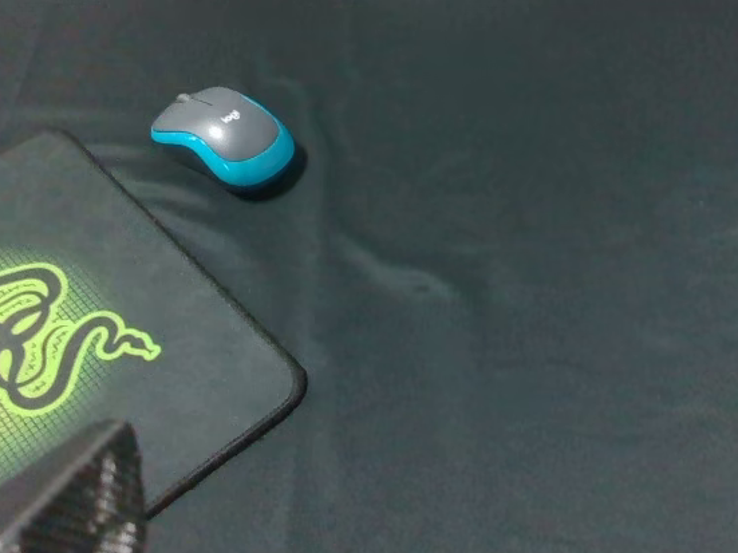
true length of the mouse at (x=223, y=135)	3.2 inches
